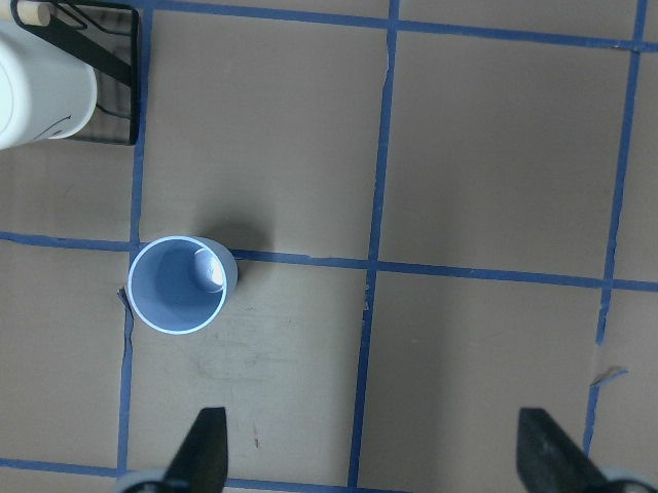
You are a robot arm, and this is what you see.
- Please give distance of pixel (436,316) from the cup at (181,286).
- 258 mm
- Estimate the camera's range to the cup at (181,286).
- 468 mm
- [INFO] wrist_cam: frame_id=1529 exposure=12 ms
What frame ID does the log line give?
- Frame ID 1529
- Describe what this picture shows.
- A view from above shows a light blue cup on a greyish-tan surface marked with a grid of blue tape, with a black wire rack holding a white item at the top left and dark gripper fingers at the bottom edge.
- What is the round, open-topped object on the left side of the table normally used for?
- It looks like a cup, which is normally used for holding drinks.
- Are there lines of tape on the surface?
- Yes, lines of tape cross the surface in a grid.
